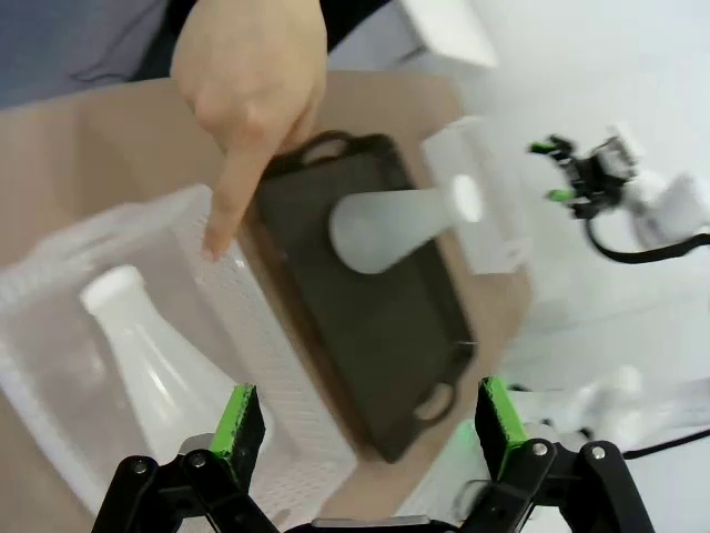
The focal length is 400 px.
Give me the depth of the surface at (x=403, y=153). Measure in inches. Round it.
Roughly 26 inches from the viewpoint.
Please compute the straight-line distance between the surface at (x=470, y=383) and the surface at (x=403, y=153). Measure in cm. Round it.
I get 41 centimeters.
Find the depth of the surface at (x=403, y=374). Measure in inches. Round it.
I'd estimate 21 inches.
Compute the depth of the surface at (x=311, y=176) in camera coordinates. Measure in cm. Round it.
Looks like 49 centimeters.
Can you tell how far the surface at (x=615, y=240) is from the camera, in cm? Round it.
That's 138 centimeters.
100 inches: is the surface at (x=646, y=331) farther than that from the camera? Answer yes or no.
No
